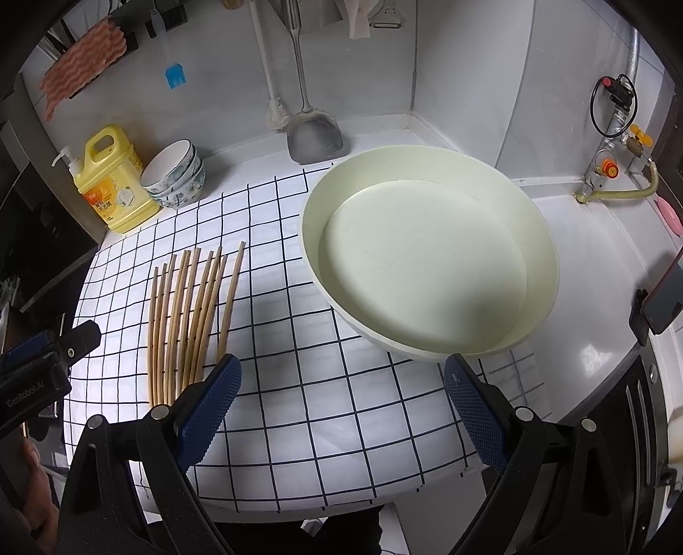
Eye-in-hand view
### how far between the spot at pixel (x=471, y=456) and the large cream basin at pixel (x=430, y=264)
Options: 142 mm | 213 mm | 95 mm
213 mm

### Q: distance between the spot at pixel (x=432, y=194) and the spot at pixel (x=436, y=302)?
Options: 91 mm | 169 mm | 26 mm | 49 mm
169 mm

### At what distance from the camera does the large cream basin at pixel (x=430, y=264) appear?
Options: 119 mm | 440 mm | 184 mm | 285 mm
285 mm

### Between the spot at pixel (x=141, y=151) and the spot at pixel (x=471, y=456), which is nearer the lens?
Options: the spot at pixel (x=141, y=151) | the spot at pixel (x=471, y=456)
the spot at pixel (x=471, y=456)

